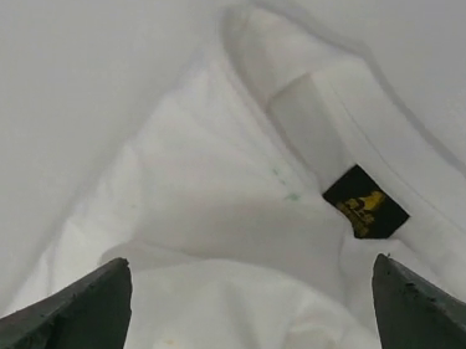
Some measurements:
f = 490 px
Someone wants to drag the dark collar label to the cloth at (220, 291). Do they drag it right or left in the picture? left
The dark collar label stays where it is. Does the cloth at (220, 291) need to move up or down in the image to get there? up
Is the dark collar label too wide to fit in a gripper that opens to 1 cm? yes
